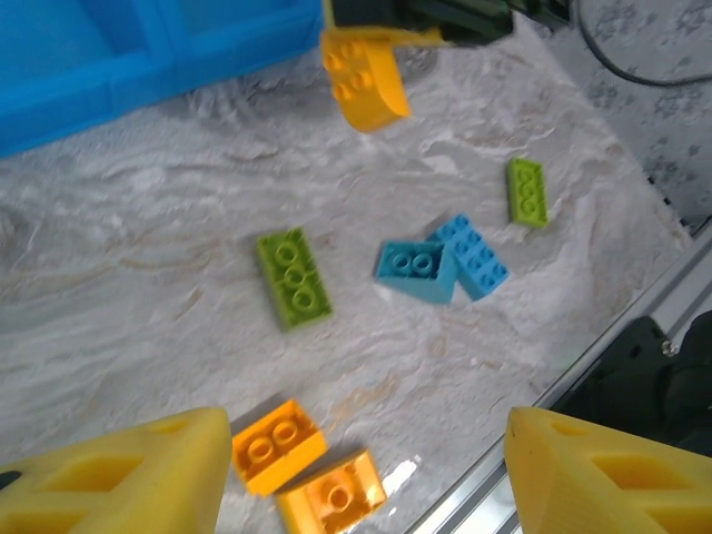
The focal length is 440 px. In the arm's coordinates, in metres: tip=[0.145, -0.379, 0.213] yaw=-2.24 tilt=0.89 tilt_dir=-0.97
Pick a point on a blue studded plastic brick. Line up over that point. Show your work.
Blue studded plastic brick: pixel (481, 275)
Spot straight below the gripper: (261, 441)
Gap right in the image ≈ 0.155 m
Gap up in the image ≈ 0.120 m
Image right, in the arm's axes = (cos(yaw), sin(yaw)) = (cos(-2.24), sin(-2.24)) = (-0.620, -0.784)
Image up, in the arm's axes = (-sin(yaw), cos(yaw)) = (0.784, -0.620)
Move = gap right · image right + gap up · image up = 0.155 · (-0.620, -0.784) + 0.120 · (0.784, -0.620) = (-0.002, -0.196) m
Target = tip + move = (0.145, -0.379) + (-0.002, -0.196) = (0.143, -0.575) m
Distance to move = √((-0.002)² + (-0.196)²) = 0.196 m
Lined up before moving (within 0.02 m)? 0.196 ≥ 0.02, so no
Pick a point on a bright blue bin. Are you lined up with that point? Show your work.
Bright blue bin: pixel (145, 39)
Spot straight below the gripper: (261, 441)
Gap right in the image ≈ -0.095 m
Gap up in the image ≈ 0.220 m
Image right, in the arm's axes = (cos(yaw), sin(yaw)) = (cos(-2.24), sin(-2.24)) = (-0.620, -0.784)
Image up, in the arm's axes = (-sin(yaw), cos(yaw)) = (0.784, -0.620)
Move = gap right · image right + gap up · image up = -0.095 · (-0.620, -0.784) + 0.220 · (0.784, -0.620) = (0.231, -0.062) m
Target = tip + move = (0.145, -0.379) + (0.231, -0.062) = (0.376, -0.441) m
Distance to move = √(0.231² + (-0.062)²) = 0.239 m
Lined up (within 0.02 m)? 0.239 ≥ 0.02, so no
